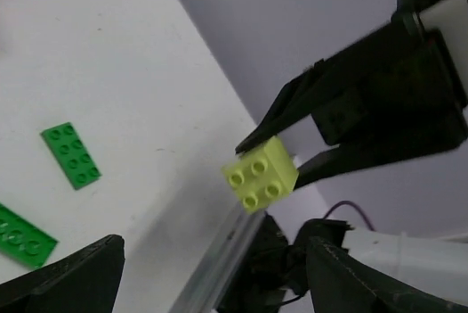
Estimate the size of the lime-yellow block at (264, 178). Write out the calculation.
Real span ≈ 3.4 cm
Endpoints: (248, 151), (277, 200)
Span in pixels = √((277 − 248)² + (200 − 151)²) = 57 px
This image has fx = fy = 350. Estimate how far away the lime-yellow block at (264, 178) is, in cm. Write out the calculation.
Distance from the camera = focal length × real span / span in pixels = 350 × 3.4 / 57 = 20.9 cm
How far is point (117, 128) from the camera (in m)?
0.411
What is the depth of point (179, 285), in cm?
42.5
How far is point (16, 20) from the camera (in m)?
0.348
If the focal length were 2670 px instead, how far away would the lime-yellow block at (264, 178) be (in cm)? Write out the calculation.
Distance from the camera = focal length × real span / span in pixels = 2670 × 3.4 / 57 = 159.3 cm
